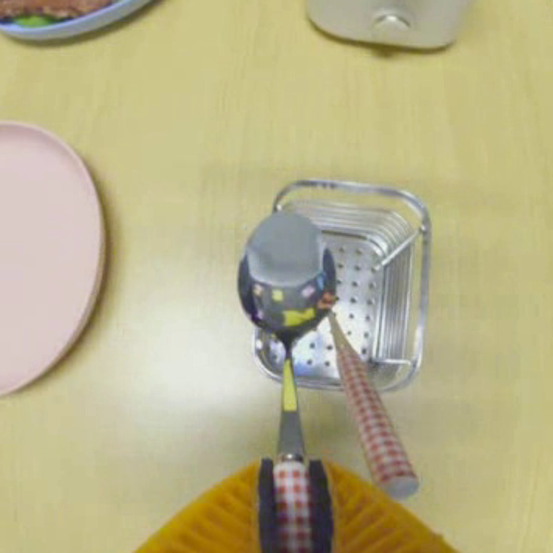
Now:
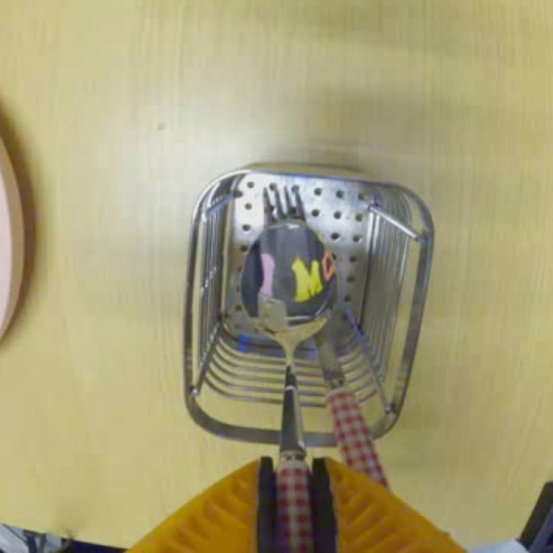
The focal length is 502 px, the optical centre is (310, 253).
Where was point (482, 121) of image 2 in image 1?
[461, 209]
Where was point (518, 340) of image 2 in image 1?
[511, 385]
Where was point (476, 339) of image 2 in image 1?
[474, 383]
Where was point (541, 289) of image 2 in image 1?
[525, 340]
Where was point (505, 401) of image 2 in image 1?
[508, 444]
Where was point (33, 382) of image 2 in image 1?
[72, 417]
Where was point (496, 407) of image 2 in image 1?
[501, 450]
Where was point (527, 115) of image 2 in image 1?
[495, 204]
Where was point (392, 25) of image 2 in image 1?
[392, 143]
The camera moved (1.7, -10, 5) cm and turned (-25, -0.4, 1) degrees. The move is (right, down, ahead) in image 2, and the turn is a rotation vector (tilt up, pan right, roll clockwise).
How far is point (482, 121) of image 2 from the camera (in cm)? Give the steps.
Match in image 1: (461, 209)
Lens distortion: too large to triangulate
Estimated depth ≈ 24.7 cm
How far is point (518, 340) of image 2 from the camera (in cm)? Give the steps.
Match in image 1: (511, 385)
Lens distortion: too large to triangulate
Estimated depth ≈ 27.7 cm
